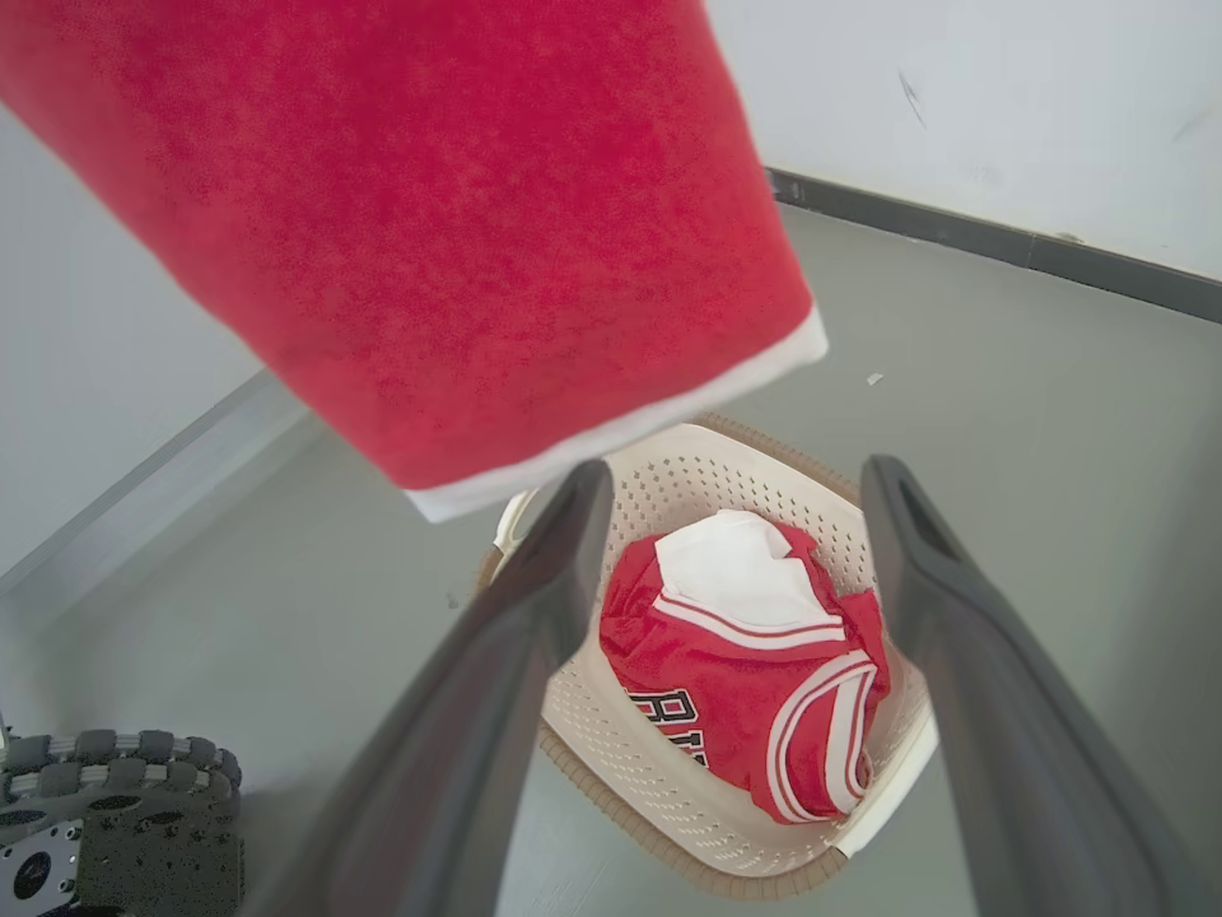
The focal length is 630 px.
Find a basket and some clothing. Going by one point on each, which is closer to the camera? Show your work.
Basket: at (710, 466), depth ~ 51.7 cm
Clothing: at (745, 651), depth ~ 46.9 cm
Depths: 46.9 < 51.7
Closer to the camera: clothing
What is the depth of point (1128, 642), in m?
0.485
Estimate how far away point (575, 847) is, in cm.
47.7
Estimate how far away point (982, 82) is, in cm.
62.4
